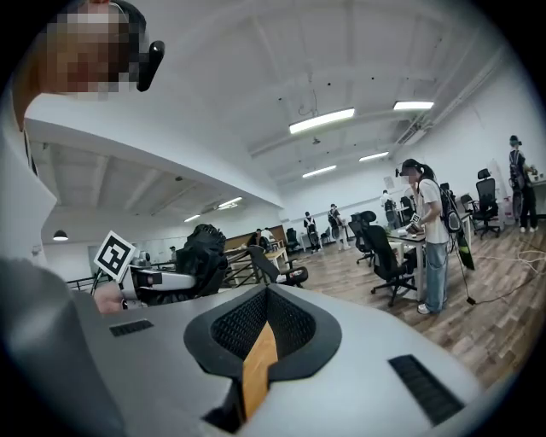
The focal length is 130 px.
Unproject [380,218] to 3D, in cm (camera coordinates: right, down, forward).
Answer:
(441.6, 0.6, 440.8)

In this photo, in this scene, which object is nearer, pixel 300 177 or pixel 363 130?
pixel 363 130

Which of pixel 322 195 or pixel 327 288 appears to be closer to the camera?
pixel 327 288

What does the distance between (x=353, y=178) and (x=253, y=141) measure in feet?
13.763

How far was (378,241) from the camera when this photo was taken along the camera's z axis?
1.164 meters

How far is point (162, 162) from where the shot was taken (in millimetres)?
1027

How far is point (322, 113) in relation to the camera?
2.367 metres

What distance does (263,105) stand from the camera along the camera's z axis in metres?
1.990

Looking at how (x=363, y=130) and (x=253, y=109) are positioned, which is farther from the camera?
(x=363, y=130)

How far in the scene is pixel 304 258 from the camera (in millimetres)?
4164

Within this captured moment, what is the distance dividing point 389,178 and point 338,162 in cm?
242.2

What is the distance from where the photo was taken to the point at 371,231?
123.7 centimetres

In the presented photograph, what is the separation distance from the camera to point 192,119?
1.397 meters

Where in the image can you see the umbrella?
(200,251)

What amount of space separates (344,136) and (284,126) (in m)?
1.989

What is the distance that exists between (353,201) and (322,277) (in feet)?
12.250

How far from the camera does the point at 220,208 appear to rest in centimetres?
529.8

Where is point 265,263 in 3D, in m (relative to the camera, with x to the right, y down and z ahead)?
(-0.116, 0.736, 2.059)
